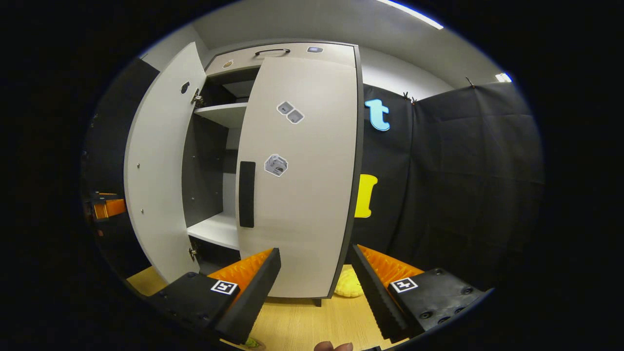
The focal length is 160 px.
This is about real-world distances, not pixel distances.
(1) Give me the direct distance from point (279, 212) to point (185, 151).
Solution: About 37 centimeters.
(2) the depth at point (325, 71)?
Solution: About 32 centimeters.
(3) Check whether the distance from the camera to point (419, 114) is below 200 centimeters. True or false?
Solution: True.
